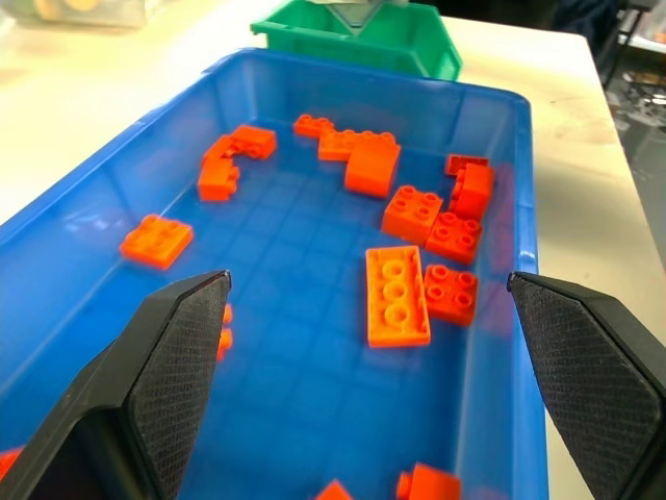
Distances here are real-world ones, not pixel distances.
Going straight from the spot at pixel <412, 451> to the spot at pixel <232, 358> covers 9.6 centimetres.
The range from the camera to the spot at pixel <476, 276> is 23.4 centimetres.
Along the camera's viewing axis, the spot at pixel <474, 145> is 31.9 centimetres out.
